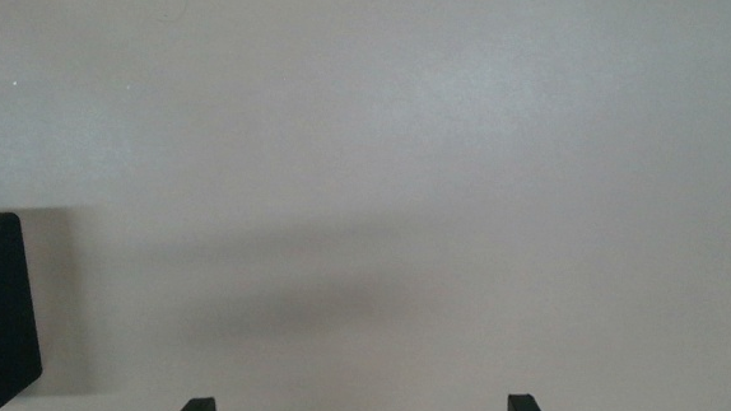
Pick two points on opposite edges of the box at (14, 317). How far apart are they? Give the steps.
True span ≈ 22.3 cm
Opposite edges: (14, 214), (14, 397)
Span in pixels = 397 - 214 = 183 px
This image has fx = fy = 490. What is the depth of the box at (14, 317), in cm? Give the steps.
Depth = focal length × true span / span in pixels = 490 × 22.3 / 183 = 59.7 cm
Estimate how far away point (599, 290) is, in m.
0.62
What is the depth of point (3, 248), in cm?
58.0
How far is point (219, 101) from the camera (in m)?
0.59
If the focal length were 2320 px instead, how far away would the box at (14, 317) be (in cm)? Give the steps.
Depth = focal length × true span / span in pixels = 2320 × 22.3 / 183 = 282.7 cm
